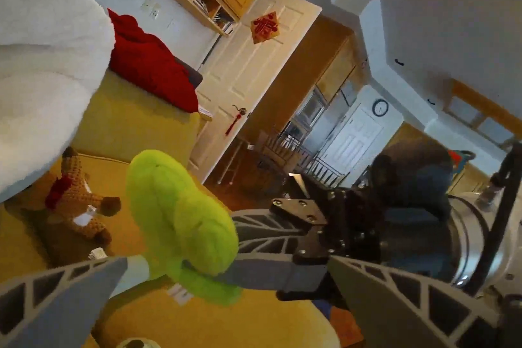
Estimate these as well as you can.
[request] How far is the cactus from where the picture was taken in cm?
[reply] 14.1
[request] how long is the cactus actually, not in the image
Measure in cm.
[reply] 8.5
